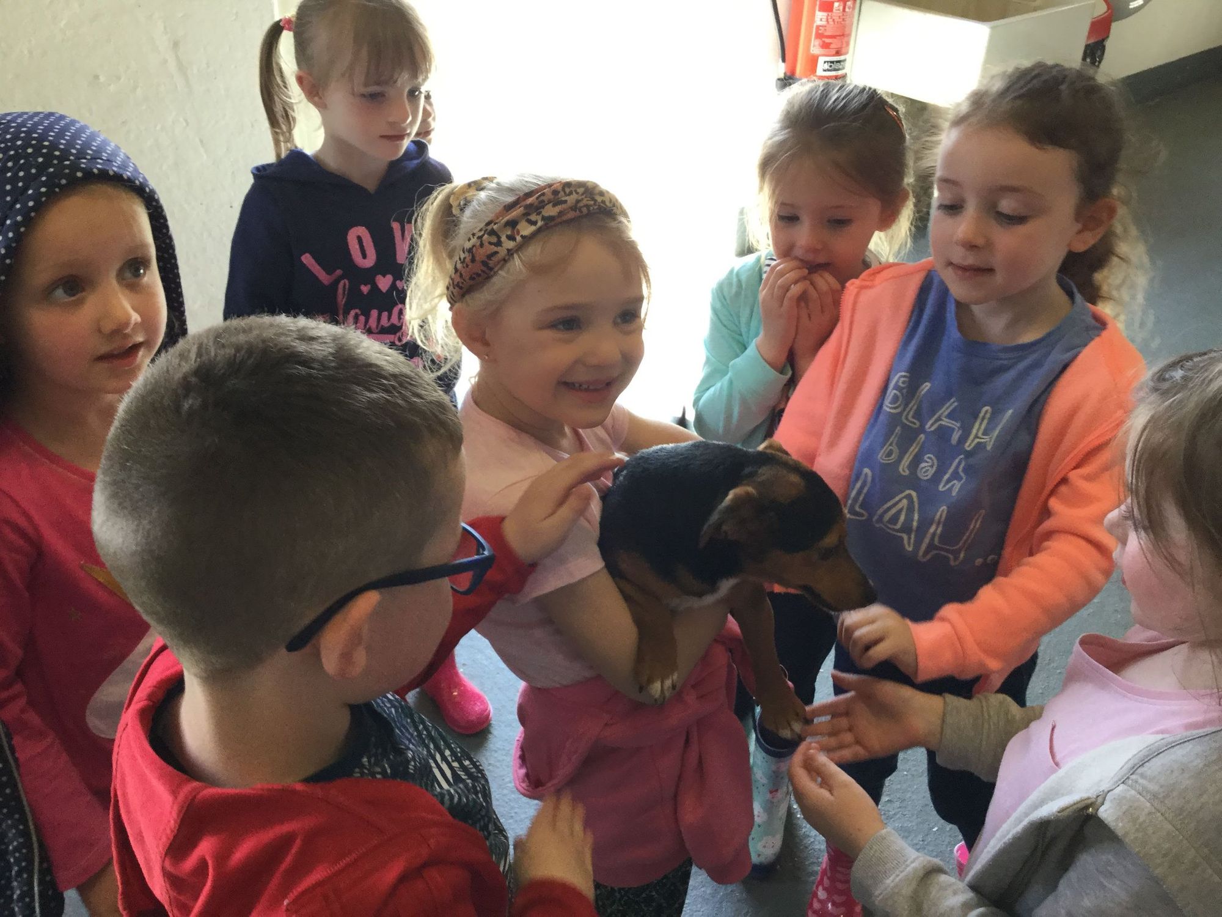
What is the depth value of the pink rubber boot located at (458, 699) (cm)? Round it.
138 cm
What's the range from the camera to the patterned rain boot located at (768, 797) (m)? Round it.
1.13 m
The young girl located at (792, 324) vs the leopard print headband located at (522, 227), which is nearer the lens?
the leopard print headband
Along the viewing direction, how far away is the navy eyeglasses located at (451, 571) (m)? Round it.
0.67 m
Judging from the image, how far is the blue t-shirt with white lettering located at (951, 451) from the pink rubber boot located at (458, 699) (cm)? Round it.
70 cm
